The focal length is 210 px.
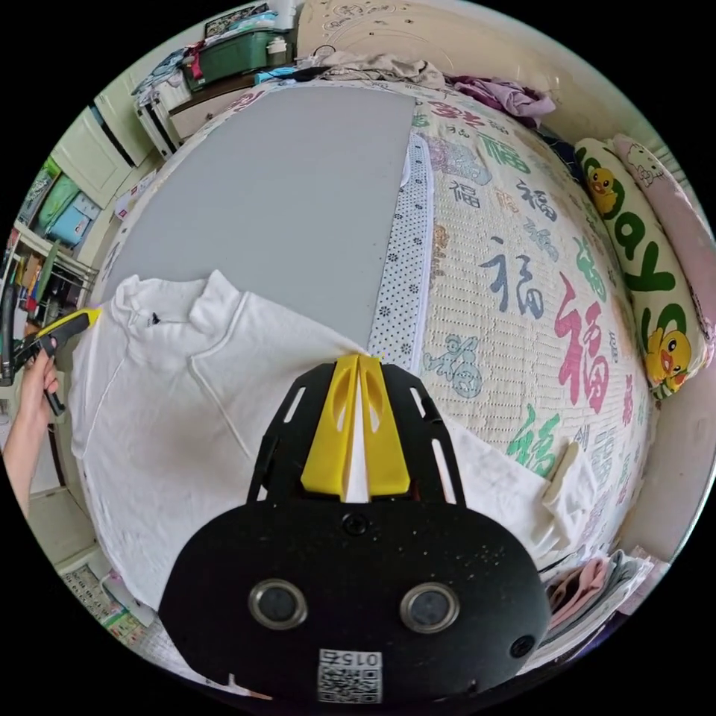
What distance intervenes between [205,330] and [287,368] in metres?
0.10

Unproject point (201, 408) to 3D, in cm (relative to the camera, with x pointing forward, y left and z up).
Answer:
(18.4, 17.1, -4.7)

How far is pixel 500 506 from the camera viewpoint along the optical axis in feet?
0.62

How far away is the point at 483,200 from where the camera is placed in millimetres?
259

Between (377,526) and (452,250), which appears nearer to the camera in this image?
(377,526)

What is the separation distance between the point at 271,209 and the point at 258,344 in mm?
194

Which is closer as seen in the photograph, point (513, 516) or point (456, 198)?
point (513, 516)

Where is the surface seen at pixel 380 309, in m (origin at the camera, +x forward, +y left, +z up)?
(0.221, -0.020, 0.058)

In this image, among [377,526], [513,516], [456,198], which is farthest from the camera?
[456,198]

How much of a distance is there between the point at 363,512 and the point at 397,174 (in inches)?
15.39

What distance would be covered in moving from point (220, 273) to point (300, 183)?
0.578ft

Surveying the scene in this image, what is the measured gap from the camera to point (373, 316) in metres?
0.22

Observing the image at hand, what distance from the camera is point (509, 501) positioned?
19.1 cm

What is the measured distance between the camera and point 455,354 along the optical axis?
21.7 cm

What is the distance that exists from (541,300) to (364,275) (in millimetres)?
273

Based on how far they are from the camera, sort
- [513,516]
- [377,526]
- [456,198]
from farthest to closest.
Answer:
[456,198] > [513,516] > [377,526]

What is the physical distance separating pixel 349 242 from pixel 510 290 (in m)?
0.23

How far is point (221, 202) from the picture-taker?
223 millimetres

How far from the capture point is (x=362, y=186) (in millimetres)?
239

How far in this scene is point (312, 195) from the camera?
0.23 meters

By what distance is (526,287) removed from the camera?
24.4cm

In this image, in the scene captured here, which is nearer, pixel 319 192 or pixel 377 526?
pixel 377 526

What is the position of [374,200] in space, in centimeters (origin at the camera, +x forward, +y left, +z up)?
(23.7, -1.8, 22.3)
